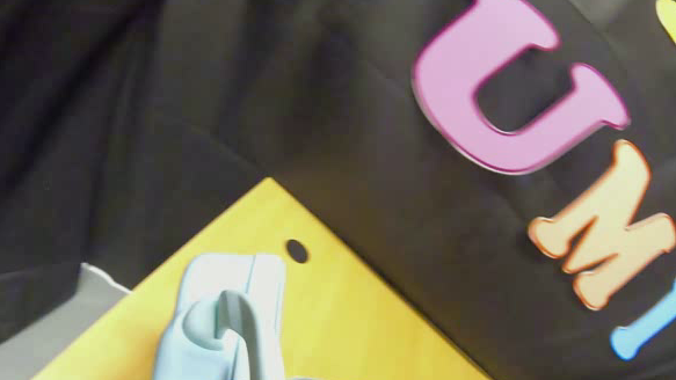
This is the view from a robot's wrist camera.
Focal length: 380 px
Depth comparison of the spot at pixel <394, 362> and the spot at pixel <237, 166>: the farther is the spot at pixel <237, 166>.
Comparing how far the spot at pixel <129, 286> and the spot at pixel <371, 176> are from the camera, the nearer is the spot at pixel <371, 176>.
The picture puts the spot at pixel <292, 147> at a depth of 71.7 cm.
The spot at pixel <129, 286> and the spot at pixel <237, 166> sit about 72.1 cm from each other.
As the crow flies, the spot at pixel <394, 362> to the spot at pixel <292, 147> is 50.1 cm.
The distance from the spot at pixel <371, 176> to the spot at pixel <535, 13> is 45.5 cm.
